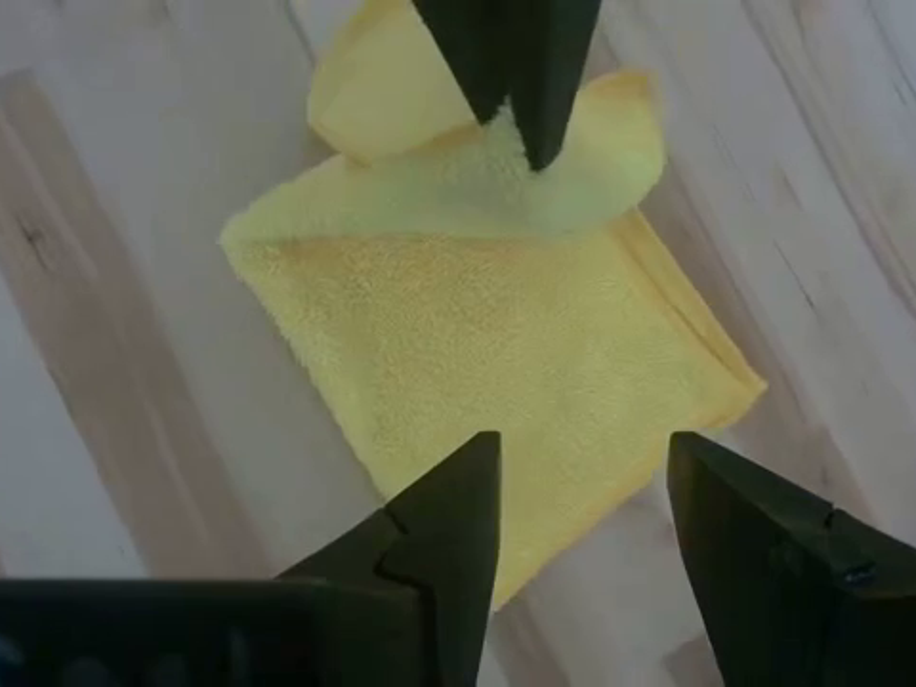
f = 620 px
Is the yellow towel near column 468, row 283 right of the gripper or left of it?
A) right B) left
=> B
